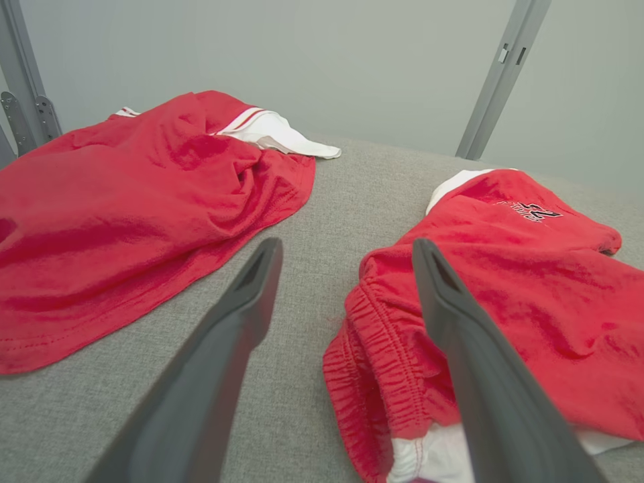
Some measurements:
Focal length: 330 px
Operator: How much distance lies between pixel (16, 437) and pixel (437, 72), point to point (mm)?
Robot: 801
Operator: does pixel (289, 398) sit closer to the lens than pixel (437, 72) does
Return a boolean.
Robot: true
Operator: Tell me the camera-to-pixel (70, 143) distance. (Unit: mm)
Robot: 346
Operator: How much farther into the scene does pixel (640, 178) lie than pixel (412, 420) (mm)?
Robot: 672
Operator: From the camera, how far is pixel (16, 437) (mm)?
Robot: 149
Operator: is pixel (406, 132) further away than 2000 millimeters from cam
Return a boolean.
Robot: false
